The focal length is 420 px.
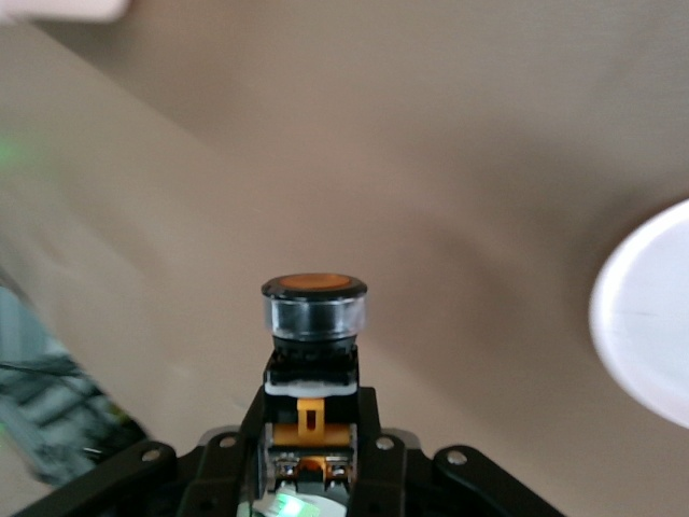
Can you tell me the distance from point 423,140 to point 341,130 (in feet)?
0.251

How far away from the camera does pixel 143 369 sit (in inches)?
26.64

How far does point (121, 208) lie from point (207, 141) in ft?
0.656

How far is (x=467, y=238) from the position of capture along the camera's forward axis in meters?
0.351

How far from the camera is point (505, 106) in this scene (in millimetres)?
305

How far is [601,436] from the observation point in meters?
0.353

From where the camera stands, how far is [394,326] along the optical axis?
41.6 centimetres

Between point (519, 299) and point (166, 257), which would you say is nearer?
point (519, 299)

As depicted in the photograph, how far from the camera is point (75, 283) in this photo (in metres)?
0.690

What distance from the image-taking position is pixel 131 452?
109 mm

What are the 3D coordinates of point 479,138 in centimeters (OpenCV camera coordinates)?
(10.2, -9.4, 32.1)

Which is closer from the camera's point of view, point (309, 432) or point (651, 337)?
point (309, 432)

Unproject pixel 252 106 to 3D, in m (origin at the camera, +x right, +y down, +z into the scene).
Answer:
(-0.093, -0.152, 0.409)

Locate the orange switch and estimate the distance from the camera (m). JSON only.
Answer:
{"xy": [313, 324], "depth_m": 0.126}

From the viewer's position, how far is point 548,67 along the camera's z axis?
0.285 metres

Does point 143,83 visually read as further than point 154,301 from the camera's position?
No

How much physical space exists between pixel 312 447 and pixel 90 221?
615 mm

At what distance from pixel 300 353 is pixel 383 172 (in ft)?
0.867
